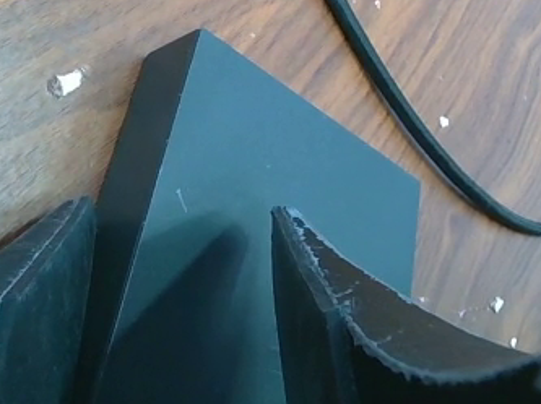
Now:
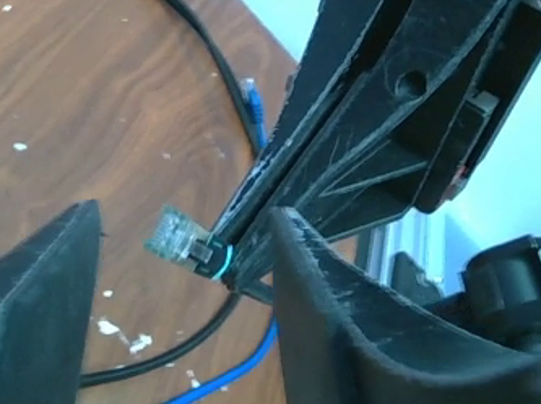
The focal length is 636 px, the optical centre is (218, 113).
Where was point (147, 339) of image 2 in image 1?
out of view
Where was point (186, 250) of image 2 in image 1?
moved
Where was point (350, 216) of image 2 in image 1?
out of view
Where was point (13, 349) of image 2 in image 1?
on the gripper
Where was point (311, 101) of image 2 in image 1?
moved
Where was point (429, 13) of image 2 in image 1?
out of view
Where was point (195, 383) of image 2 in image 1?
out of view
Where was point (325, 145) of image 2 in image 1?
out of view
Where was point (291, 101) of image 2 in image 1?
moved
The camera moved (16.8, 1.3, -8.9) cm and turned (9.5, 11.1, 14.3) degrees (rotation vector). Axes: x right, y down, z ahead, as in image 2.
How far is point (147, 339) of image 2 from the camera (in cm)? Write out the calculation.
In image 1: out of view, so can't triangulate
Estimated depth: about 37.4 cm
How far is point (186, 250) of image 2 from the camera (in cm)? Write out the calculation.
In image 1: it moved, so can't triangulate
Estimated depth: about 15.6 cm
